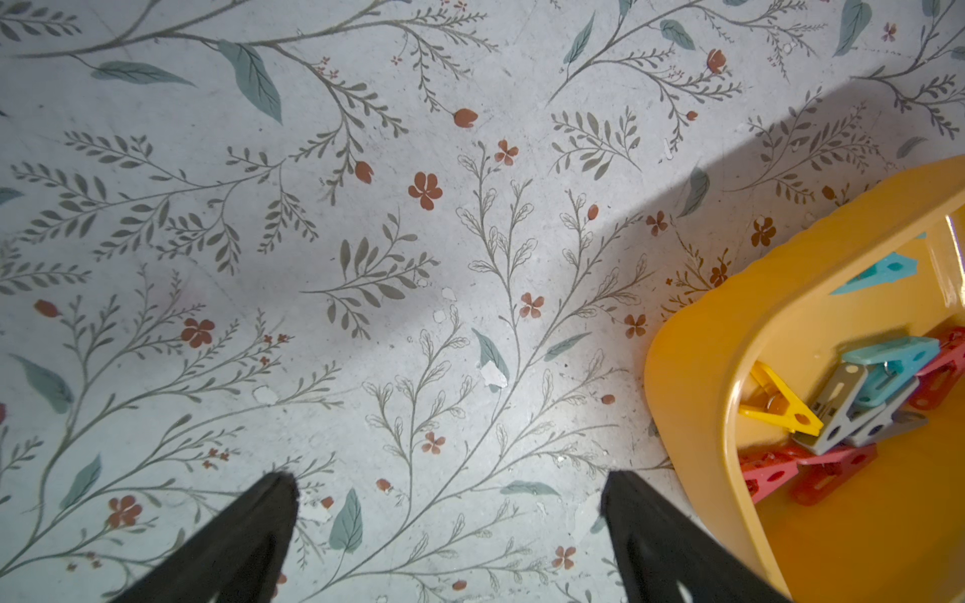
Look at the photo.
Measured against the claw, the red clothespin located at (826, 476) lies right.
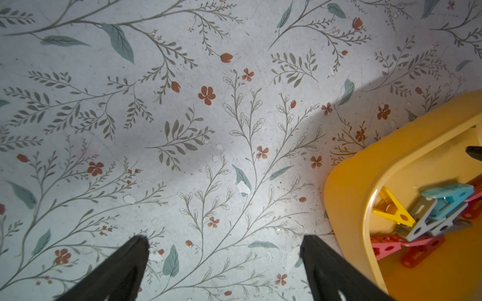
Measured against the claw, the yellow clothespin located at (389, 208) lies right.
